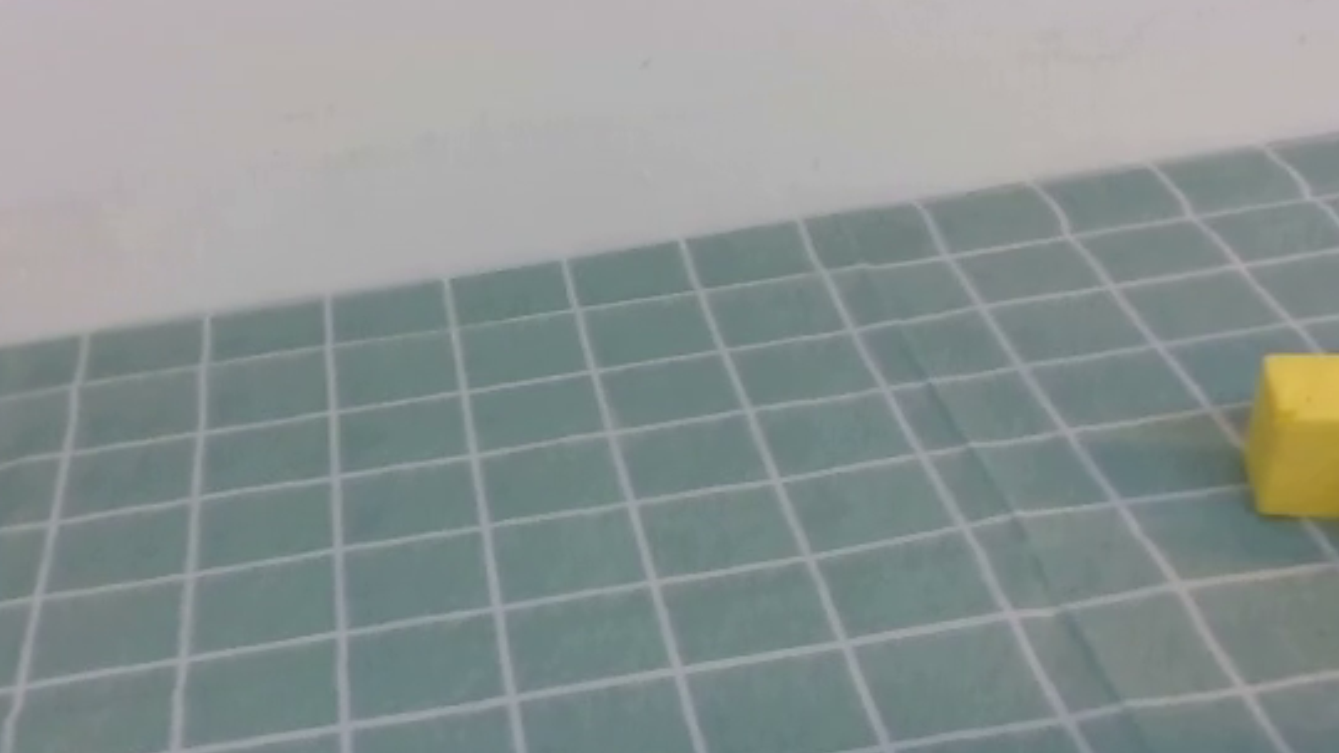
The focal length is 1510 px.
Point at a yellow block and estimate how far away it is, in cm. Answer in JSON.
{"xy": [1310, 411], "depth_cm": 43.2}
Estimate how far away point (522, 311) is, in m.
0.587
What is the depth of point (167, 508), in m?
0.513
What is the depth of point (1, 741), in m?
0.436
